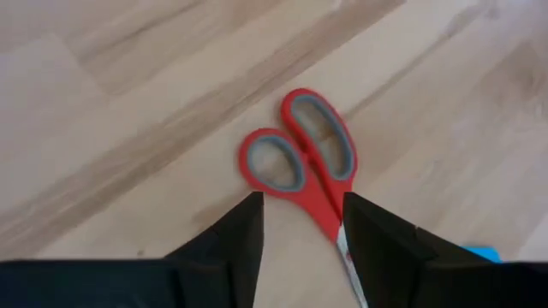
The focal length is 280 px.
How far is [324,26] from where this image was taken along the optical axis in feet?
0.66

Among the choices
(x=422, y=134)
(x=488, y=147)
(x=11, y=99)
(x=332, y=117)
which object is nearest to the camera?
(x=11, y=99)

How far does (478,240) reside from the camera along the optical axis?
23.1 cm

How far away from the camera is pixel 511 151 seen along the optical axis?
250 mm

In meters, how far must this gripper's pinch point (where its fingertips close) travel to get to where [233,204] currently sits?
0.07

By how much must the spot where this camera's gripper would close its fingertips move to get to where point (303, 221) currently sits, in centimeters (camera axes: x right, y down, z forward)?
(0.9, 2.6, 7.7)

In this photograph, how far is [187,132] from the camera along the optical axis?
0.17 metres

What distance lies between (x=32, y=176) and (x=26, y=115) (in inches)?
1.30

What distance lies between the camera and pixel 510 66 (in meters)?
0.26

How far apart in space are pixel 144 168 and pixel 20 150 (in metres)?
0.06

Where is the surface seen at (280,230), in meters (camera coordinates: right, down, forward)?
(0.003, 0.049, 0.181)

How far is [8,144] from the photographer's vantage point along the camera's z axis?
0.14m

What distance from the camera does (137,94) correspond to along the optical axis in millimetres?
162

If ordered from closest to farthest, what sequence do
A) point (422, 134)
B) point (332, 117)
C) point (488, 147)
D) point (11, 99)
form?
point (11, 99) < point (332, 117) < point (422, 134) < point (488, 147)

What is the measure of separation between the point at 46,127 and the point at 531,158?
1.247 ft

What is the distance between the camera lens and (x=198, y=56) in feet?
0.57

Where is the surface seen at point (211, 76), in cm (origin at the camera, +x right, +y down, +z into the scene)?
(-4.0, -5.0, 17.6)

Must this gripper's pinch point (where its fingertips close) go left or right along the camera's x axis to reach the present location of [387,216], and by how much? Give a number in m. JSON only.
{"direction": "right", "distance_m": 0.022}

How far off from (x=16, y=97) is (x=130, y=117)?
0.06 m

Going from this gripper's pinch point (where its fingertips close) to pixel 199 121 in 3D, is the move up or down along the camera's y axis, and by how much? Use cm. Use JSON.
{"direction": "up", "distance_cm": 4.0}

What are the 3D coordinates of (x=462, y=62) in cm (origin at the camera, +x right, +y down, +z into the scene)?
(16.5, -8.1, 24.1)

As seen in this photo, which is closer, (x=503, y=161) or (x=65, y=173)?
(x=65, y=173)

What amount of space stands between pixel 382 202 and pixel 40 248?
0.21m

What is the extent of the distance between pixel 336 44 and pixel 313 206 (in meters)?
0.12

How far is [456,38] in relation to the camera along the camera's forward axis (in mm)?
241

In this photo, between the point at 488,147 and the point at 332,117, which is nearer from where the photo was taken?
the point at 332,117
